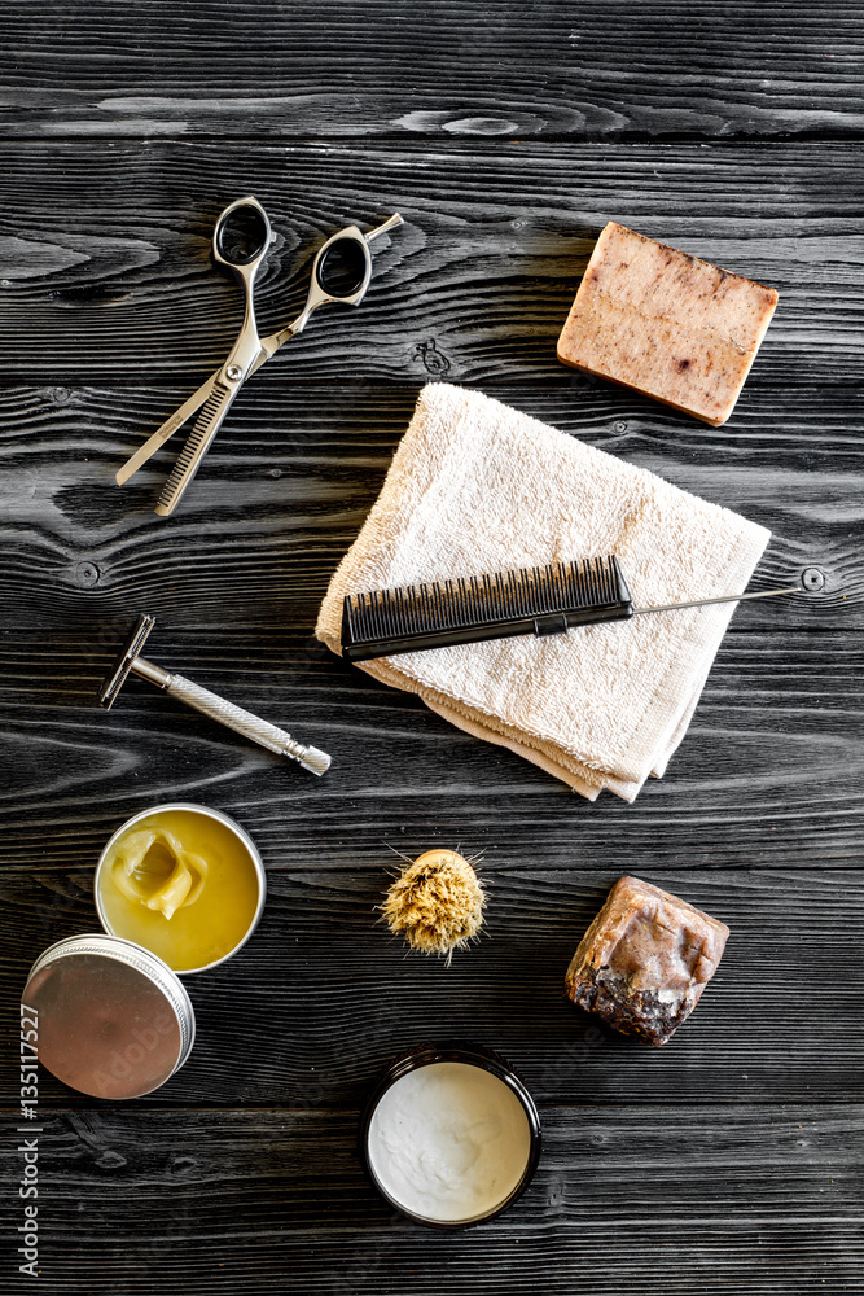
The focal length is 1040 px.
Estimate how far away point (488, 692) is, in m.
0.449
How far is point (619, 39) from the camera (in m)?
0.462
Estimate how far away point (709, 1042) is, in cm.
47.2
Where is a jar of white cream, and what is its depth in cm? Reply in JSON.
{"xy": [450, 1135], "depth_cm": 45.0}
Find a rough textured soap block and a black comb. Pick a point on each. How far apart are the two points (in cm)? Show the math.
Rough textured soap block: at (665, 324), depth ≈ 44.6 cm
Black comb: at (485, 607), depth ≈ 43.9 cm
Offset in the image plane ≈ 14.4 cm
Depth offset = 44.6 - 43.9 = 0.7 cm
Distance = sqrt(offset in the image plane^2 + depth offset^2) = sqrt(14.4^2 + 0.7^2) = 14.4 cm
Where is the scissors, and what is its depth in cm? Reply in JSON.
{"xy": [254, 349], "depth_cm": 45.5}
